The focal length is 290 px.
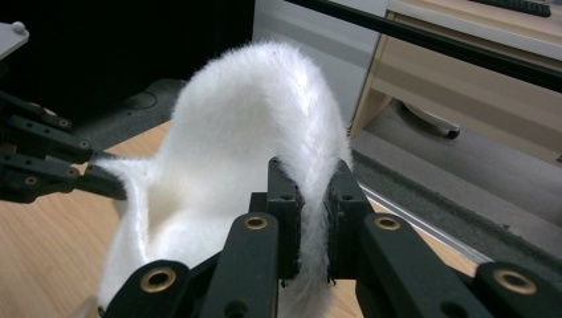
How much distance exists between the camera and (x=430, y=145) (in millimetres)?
1630

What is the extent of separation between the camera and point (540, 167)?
62.15 inches

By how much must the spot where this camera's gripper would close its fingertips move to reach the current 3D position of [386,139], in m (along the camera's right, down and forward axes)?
(0.591, -0.114, 1.516)

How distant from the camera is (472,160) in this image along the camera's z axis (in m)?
1.559

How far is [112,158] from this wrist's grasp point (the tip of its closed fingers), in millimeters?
172

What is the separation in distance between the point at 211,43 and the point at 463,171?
4.794ft

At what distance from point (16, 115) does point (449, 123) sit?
1.863 meters

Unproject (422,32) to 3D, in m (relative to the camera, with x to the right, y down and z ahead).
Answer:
(0.423, -0.377, 0.854)

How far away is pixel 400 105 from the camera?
6.322ft

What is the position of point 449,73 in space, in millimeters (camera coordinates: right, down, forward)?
(683, -344, 1153)

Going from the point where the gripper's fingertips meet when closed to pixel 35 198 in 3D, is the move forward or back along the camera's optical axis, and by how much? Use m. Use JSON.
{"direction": "forward", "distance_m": 0.072}

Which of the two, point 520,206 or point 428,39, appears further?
point 520,206

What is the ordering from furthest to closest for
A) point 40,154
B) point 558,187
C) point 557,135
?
point 558,187, point 557,135, point 40,154

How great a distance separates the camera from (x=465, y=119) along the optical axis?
3.944 feet

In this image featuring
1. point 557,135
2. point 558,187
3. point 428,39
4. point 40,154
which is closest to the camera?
point 40,154

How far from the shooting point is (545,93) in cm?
99.8

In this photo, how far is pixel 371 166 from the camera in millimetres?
1460

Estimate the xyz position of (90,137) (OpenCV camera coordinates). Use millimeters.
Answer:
(-928, -106, 1400)

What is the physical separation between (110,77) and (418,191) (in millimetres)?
1562

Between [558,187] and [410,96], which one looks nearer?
[410,96]

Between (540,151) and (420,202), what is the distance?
1.545 ft

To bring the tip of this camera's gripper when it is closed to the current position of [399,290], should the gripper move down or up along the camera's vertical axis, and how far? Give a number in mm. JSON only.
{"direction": "down", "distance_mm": 18}

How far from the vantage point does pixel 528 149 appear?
1.114 metres

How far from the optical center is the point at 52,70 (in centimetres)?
115.3

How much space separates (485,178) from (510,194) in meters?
0.125

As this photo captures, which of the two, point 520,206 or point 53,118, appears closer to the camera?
point 53,118

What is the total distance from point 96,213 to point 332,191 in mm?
447
